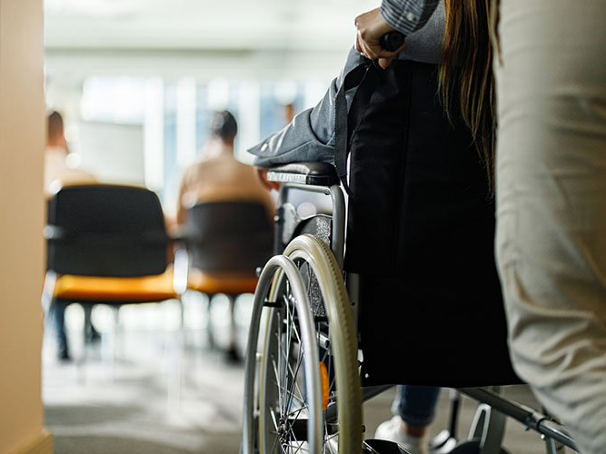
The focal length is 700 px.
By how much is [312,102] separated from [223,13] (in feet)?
6.93

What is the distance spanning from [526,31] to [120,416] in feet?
7.13

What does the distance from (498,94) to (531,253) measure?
184 mm

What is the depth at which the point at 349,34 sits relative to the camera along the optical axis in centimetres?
806

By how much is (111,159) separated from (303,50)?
458cm

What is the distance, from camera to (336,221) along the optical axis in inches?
43.2

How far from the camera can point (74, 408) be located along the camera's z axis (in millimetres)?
2605

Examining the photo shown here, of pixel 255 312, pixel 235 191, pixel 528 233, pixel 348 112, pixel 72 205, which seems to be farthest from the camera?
pixel 235 191

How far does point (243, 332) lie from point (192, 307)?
160cm

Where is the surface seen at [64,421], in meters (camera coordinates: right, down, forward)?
(-0.81, 0.67, 2.41)

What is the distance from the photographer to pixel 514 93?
0.75 metres

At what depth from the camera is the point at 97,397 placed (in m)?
2.80

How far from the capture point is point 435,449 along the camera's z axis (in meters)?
1.93

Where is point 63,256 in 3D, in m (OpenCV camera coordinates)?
(-0.96, 0.12, 2.83)

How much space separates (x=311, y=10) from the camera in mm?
7043

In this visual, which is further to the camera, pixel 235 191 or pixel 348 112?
pixel 235 191

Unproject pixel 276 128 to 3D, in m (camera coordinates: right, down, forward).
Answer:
(-0.34, -1.27, 9.03)

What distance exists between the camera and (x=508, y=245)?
76 cm

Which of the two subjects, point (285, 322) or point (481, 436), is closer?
point (285, 322)

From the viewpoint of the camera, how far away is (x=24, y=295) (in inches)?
65.5

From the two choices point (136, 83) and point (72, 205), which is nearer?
point (72, 205)

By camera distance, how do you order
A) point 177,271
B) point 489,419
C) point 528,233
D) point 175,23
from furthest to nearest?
point 175,23, point 177,271, point 489,419, point 528,233

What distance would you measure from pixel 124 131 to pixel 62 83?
438cm
